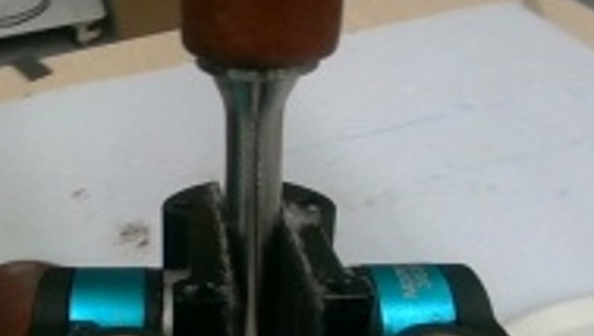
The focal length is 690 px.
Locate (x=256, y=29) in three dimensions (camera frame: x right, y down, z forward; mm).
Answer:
(-5, -17, 84)

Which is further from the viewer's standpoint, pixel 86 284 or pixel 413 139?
pixel 413 139

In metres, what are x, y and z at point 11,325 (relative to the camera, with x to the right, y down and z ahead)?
(-0.130, 0.071, 0.291)

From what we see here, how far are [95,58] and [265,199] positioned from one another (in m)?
0.499

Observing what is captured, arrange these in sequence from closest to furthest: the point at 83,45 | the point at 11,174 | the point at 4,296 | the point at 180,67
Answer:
1. the point at 4,296
2. the point at 11,174
3. the point at 180,67
4. the point at 83,45

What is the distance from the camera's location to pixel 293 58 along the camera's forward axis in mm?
86

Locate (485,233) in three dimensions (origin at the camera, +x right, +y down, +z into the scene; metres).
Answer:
(0.091, 0.033, 0.358)

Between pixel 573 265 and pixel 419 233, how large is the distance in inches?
2.73

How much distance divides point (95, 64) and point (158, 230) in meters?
0.239

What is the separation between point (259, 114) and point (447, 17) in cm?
49.8

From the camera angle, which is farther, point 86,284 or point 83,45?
point 83,45

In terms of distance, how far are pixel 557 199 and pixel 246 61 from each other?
328mm

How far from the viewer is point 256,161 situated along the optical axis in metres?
0.092

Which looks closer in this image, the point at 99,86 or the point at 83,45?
the point at 99,86

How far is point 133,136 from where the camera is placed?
431 mm

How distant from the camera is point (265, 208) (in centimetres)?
9.4

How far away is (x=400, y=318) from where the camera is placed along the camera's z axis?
0.080 m

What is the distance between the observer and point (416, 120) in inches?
17.47

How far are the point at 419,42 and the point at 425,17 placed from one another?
1.67 inches

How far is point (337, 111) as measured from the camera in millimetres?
454

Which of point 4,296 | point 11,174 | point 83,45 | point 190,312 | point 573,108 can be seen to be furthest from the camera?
point 83,45

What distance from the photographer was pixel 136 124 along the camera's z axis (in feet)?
1.451

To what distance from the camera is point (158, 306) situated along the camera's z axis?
7.8cm
